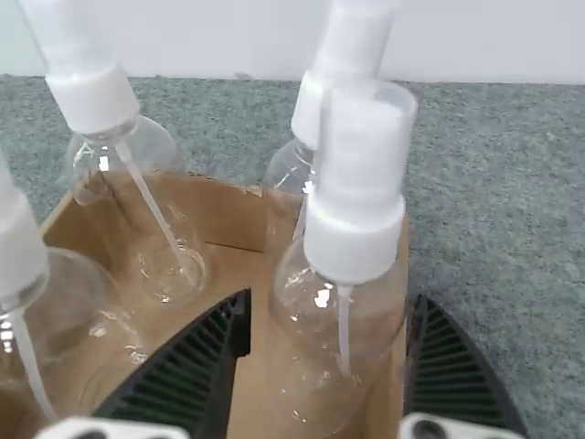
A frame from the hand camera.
Operator: how far the spot at pixel x=196, y=358 from the spot at pixel x=190, y=57
Report lengths in centimetres. Format: JSON
Robot: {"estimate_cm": 30.1}
Operator: Can you tell if the spot at pixel x=190, y=57 is more than 17 cm away from the camera? Format: JSON
Robot: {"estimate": true}
Operator: Okay, the spot at pixel x=95, y=61 versus the spot at pixel x=65, y=209: which one's closer to the camera? Format: JSON
Robot: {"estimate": "spot at pixel x=95, y=61"}
